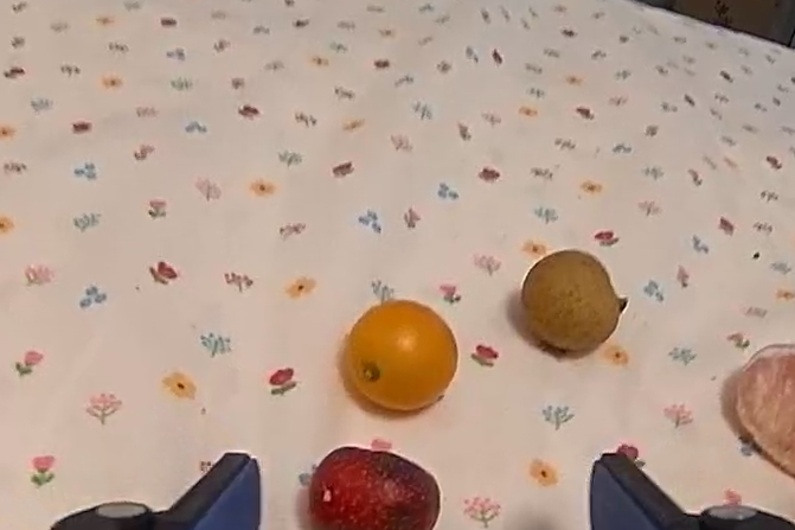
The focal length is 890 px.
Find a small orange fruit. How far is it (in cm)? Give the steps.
Pixel: (402, 350)
Edges: (348, 334), (452, 376)
Size in the image = sqrt((452 - 348)^2 + (376 - 334)^2) = 112 px
True size: about 2.6 cm
Distance = focal length * true size / size in the image = 890 * 2.6 / 112 = 20.7 cm
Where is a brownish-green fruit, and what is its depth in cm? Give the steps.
Pixel: (572, 307)
Edges: (544, 258), (594, 348)
Size in the image = sqrt((594 - 544)^2 + (348 - 258)^2) = 103 px
True size: about 2.7 cm
Distance = focal length * true size / size in the image = 890 * 2.7 / 103 = 23.3 cm
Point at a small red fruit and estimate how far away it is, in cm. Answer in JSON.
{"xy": [369, 499], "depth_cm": 16.1}
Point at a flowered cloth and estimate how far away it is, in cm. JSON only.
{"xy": [46, 227], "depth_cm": 22.6}
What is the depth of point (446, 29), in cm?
37.9
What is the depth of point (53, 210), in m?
0.232
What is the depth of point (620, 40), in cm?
41.4
